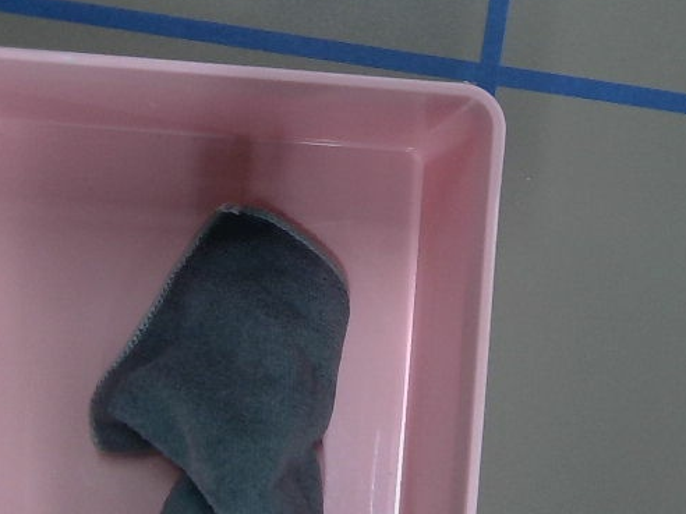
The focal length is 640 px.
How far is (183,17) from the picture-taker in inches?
12.45

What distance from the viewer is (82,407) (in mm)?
323

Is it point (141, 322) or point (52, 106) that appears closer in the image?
point (52, 106)

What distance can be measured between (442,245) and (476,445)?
92 mm

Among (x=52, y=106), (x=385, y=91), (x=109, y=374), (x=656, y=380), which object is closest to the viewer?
(x=385, y=91)

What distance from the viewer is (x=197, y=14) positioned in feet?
1.038

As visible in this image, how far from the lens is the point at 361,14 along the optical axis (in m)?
0.319

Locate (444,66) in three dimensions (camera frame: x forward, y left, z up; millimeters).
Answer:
(323, -51, 96)

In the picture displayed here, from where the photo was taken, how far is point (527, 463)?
13.21 inches

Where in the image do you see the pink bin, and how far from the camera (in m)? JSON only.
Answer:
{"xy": [456, 332], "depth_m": 0.256}

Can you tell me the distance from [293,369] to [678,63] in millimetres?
249

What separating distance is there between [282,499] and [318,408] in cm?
4.3

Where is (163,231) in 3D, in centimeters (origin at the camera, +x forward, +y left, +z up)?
(32.0, 8.9, 1.2)

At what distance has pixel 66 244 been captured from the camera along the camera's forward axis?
31.7 centimetres

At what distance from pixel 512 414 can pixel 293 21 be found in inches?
9.00

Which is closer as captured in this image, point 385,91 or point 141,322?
point 385,91

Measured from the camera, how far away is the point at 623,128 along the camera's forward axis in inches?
12.90

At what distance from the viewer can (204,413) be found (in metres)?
0.274
